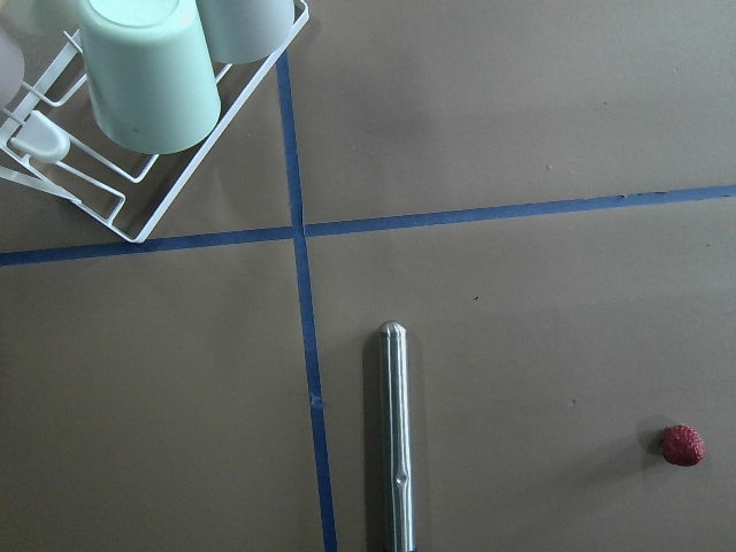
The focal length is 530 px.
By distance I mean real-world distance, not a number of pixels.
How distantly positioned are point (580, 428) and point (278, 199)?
302mm

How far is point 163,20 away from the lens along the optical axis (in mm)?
266

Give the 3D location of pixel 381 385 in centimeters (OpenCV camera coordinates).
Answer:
(1.0, 8.3, 41.4)

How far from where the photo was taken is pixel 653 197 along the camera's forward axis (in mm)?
437

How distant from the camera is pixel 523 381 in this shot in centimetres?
42.8

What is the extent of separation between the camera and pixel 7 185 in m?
0.407

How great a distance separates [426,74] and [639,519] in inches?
15.69

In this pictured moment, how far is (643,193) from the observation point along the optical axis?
0.436 meters

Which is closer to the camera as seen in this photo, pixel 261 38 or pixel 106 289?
pixel 261 38

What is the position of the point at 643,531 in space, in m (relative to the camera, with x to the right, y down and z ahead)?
(0.223, 0.205, 0.432)

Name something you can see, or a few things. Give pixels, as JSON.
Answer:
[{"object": "cup rack", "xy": [115, 173]}]

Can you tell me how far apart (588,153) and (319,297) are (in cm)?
24.7

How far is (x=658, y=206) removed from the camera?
43.7cm

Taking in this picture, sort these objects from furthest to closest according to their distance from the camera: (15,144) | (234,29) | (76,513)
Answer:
(76,513) → (234,29) → (15,144)

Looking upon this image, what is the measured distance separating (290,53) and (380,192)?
0.426 feet

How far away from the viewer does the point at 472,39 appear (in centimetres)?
43.0

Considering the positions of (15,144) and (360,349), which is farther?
(360,349)

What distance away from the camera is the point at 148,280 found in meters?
0.412
